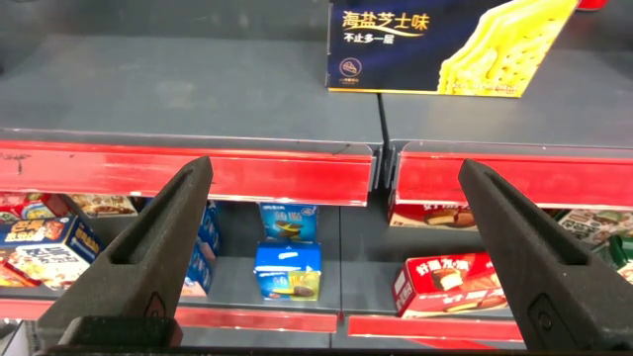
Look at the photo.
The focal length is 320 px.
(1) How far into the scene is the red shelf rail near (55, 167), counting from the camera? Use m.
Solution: I'd say 0.239 m.
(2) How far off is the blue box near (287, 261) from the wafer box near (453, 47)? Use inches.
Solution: The distance is about 13.9 in.
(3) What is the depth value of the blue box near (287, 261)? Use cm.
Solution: Its depth is about 47.1 cm.
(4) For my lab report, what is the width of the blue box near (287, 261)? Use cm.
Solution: Roughly 9.7 cm.
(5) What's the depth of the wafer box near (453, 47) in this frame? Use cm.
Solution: About 23.6 cm from the camera.
